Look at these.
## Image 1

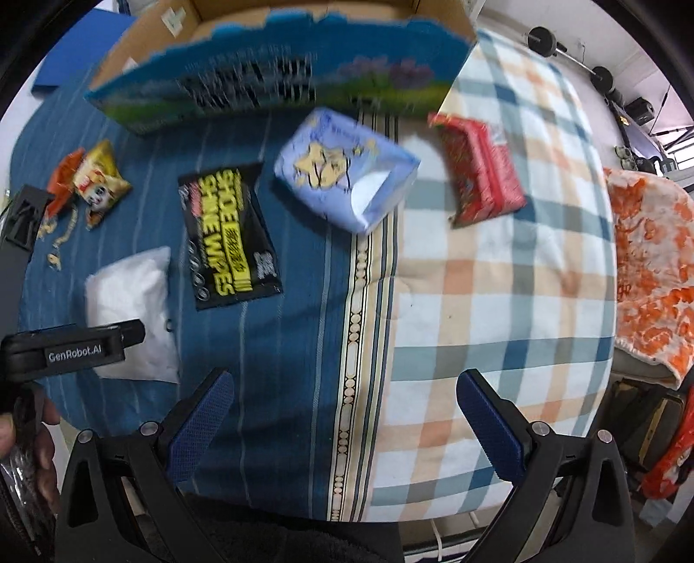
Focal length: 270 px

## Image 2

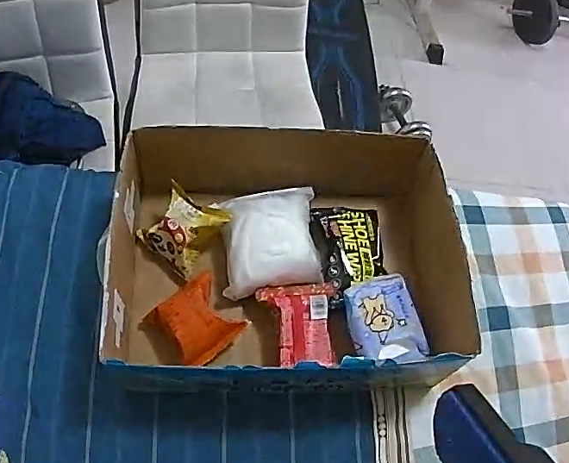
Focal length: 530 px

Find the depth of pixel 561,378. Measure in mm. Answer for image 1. 186
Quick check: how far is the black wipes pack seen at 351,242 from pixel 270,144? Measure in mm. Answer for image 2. 135
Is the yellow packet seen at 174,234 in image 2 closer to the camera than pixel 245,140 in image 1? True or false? False.
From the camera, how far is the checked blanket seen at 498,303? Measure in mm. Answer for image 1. 189
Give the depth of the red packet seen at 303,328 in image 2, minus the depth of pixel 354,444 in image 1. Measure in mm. 316
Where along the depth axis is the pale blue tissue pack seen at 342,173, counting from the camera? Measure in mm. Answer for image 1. 154
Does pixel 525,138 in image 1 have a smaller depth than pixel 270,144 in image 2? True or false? True.
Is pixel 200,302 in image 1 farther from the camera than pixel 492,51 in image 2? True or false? False.
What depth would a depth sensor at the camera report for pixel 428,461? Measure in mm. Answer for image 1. 187
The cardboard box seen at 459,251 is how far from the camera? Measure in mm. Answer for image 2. 491
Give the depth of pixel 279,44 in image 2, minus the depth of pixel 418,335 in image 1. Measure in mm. 981
